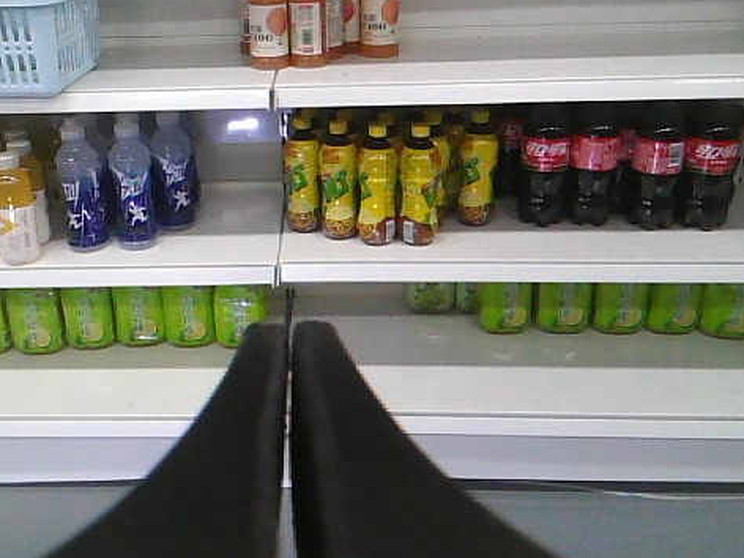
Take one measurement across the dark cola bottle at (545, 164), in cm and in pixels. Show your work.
True size ≈ 7.7 cm
Edge pixels: (520, 162), (567, 167)
Size in the image = sqrt((567 - 520)^2 + (167 - 162)^2) = 47 px
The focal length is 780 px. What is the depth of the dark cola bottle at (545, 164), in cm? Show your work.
Distance = focal length * true size / size in the image = 780 * 7.7 / 47 = 127.8 cm
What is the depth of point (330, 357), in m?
0.10
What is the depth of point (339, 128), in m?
1.29
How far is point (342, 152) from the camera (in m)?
1.29
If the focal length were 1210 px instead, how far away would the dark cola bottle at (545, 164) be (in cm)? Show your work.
Distance = focal length * true size / size in the image = 1210 * 7.7 / 47 = 198.2 cm
